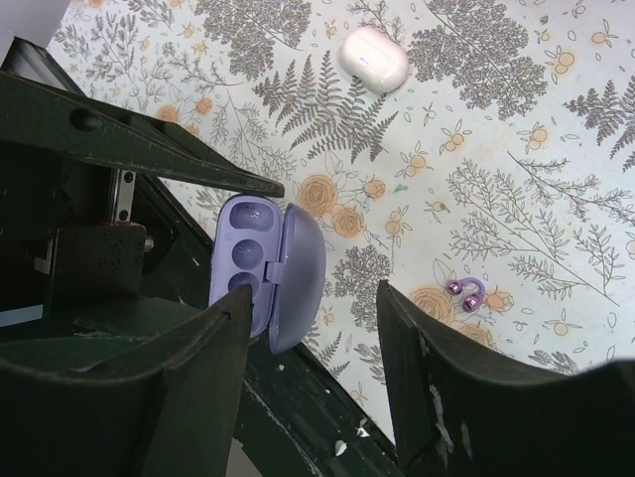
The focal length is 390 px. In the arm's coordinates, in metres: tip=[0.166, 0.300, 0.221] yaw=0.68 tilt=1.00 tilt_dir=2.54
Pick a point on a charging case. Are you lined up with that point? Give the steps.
Charging case: pixel (274, 253)
Where the gripper would land if lowered vertically: (413, 279)
Offset right in the image ≈ -0.021 m
Offset up in the image ≈ 0.016 m
Image right, in the arm's axes = (cos(yaw), sin(yaw)) = (cos(0.68), sin(0.68)) = (0.778, 0.629)
Image up, in the arm's axes = (-sin(yaw), cos(yaw)) = (-0.629, 0.778)
Move = offset right · image right + offset up · image up = -0.021 · (0.778, 0.629) + 0.016 · (-0.629, 0.778) = (-0.026, -0.001) m
New position = tip + move = (0.166, 0.300) + (-0.026, -0.001) = (0.140, 0.299) m
Length of the move = √((-0.026)² + (-0.001)²) = 0.026 m
Lined up (within 0.02 m)? 0.026 ≥ 0.02, so no
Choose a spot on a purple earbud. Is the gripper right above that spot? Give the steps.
Purple earbud: pixel (472, 302)
Where the gripper would land if lowered vertically: (413, 279)
Offset right in the image ≈ 0.049 m
Offset up in the image ≈ -0.017 m
Image right, in the arm's axes = (cos(yaw), sin(yaw)) = (cos(0.68), sin(0.68)) = (0.778, 0.629)
Image up, in the arm's axes = (-sin(yaw), cos(yaw)) = (-0.629, 0.778)
Move = offset right · image right + offset up · image up = 0.049 · (0.778, 0.629) + (-0.017) · (-0.629, 0.778) = (0.049, 0.018) m
New position = tip + move = (0.166, 0.300) + (0.049, 0.018) = (0.215, 0.318) m
Length of the move = √(0.049² + 0.018²) = 0.052 m
Lined up (within 0.02 m)? 0.052 ≥ 0.02, so no
